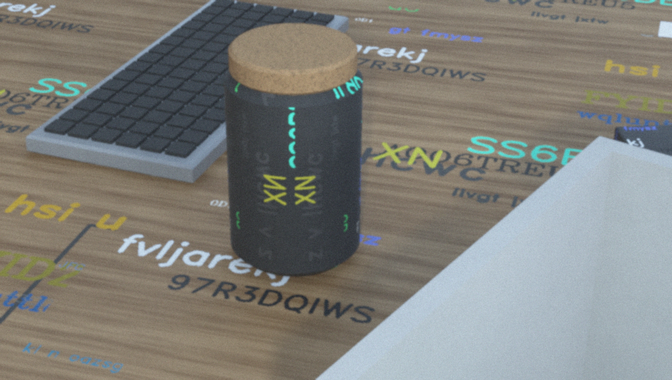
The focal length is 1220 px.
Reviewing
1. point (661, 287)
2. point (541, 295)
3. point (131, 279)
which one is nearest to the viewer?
point (541, 295)

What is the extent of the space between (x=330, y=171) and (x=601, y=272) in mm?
208

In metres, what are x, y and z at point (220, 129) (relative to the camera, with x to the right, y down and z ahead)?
(-0.082, -0.043, 0.860)

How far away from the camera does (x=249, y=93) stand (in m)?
0.668

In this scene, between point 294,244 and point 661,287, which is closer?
point 661,287

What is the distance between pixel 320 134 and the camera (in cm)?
67.1

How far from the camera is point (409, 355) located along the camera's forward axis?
0.387 metres

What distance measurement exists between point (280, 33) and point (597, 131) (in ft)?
0.983

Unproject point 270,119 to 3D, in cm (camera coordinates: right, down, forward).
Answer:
(-3.6, -3.9, 66.4)

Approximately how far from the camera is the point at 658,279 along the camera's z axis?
504 mm

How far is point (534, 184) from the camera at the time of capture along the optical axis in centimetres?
82.2

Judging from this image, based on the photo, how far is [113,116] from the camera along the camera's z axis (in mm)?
875

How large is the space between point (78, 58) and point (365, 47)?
0.240 meters

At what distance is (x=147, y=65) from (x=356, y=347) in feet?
2.016

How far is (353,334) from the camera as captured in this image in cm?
66.9

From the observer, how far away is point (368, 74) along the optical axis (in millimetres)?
982

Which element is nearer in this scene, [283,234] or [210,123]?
[283,234]
